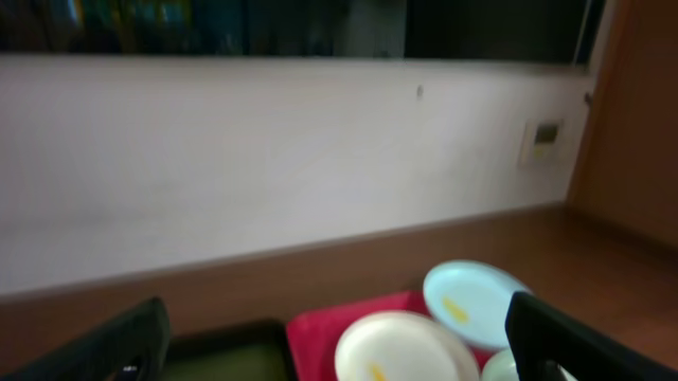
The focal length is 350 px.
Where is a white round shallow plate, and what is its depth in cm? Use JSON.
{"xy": [396, 347], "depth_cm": 50.5}
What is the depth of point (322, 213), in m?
0.763
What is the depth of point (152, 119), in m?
0.574
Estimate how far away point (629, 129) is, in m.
0.875
